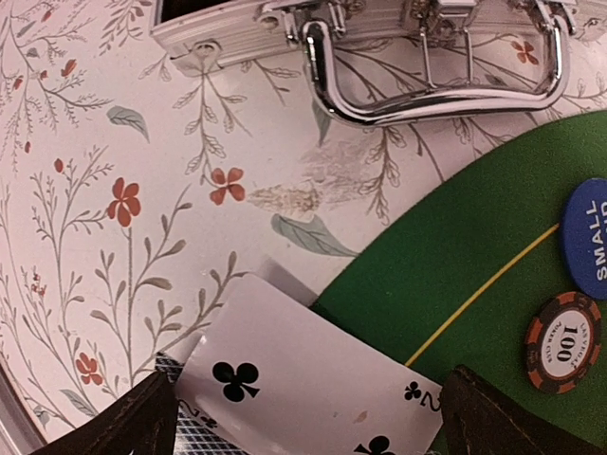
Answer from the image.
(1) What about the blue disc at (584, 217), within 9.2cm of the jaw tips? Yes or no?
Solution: no
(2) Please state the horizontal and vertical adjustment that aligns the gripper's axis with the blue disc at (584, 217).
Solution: right 10.5cm, up 5.1cm
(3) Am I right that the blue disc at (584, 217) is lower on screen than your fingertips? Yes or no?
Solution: no
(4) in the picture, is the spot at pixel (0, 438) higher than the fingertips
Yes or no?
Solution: no
